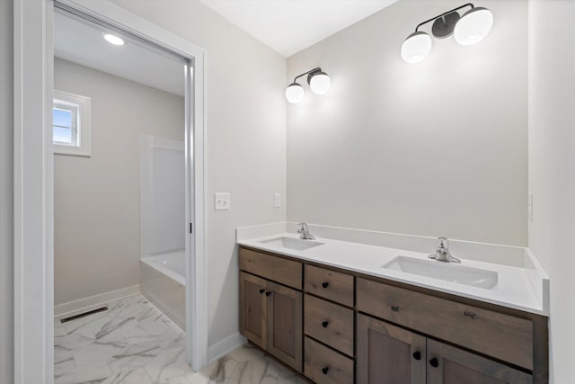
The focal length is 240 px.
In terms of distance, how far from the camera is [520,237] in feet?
4.07

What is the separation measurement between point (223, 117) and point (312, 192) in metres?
0.94

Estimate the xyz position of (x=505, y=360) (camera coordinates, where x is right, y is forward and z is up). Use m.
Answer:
(0.77, 0.86, -0.59)

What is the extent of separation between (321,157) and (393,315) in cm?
128

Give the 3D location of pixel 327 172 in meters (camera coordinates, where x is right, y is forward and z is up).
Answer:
(0.33, 2.01, 0.16)

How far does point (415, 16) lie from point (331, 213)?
1.44 metres

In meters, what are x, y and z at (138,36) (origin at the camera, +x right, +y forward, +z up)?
(-0.85, 1.39, 0.89)

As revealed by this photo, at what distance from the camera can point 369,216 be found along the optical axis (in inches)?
69.5

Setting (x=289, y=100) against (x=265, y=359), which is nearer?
(x=265, y=359)

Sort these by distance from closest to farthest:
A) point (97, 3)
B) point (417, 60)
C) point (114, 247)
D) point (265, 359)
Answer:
1. point (97, 3)
2. point (417, 60)
3. point (265, 359)
4. point (114, 247)

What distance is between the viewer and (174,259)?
306 centimetres

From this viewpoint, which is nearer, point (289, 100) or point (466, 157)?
point (466, 157)

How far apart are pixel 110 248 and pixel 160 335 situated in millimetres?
1229

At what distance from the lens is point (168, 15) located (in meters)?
1.49

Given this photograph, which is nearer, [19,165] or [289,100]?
[19,165]

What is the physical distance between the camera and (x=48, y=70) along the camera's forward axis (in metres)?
1.11

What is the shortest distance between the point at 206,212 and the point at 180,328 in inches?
47.8

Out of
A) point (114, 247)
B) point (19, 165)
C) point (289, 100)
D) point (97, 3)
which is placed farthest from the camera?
point (114, 247)

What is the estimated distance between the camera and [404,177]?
1.61 m

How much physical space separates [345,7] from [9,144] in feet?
6.62

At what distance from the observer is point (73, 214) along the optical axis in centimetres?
242

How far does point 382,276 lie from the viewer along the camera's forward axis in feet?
3.75

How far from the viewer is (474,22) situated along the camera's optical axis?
1.21m
